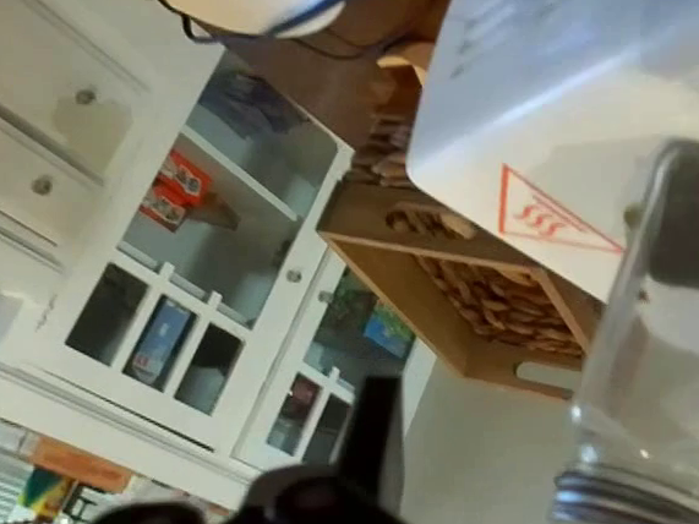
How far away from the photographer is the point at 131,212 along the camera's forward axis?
1829 mm

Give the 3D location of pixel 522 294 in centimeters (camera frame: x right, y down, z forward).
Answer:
(16.1, 3.0, 82.3)

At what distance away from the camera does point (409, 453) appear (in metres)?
2.432

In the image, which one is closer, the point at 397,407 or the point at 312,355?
the point at 397,407

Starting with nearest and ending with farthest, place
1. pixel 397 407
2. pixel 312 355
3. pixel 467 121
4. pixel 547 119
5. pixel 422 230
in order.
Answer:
pixel 397 407, pixel 547 119, pixel 467 121, pixel 422 230, pixel 312 355

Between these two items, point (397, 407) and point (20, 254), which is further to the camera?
point (20, 254)

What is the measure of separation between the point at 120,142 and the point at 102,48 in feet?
0.567

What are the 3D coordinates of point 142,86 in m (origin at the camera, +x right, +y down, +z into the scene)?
(-0.391, -0.337, 1.830)

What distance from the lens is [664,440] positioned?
20.2cm

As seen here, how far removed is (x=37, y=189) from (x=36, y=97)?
6.28 inches

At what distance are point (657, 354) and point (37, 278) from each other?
1.624 meters

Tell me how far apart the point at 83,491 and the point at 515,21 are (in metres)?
1.829

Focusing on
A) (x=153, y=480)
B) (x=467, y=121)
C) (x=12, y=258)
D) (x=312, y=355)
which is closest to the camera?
(x=467, y=121)

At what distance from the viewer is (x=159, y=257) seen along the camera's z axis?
77.11 inches

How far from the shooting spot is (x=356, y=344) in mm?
2371

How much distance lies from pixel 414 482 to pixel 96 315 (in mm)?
969

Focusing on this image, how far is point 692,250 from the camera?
22.2 centimetres

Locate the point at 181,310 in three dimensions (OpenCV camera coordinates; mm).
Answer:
(-350, 105, 1976)

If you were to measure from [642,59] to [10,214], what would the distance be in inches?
62.32

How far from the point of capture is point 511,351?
885mm

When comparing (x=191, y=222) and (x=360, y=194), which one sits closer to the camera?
(x=360, y=194)

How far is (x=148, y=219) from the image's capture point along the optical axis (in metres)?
1.965

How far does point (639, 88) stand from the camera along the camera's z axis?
8.80 inches
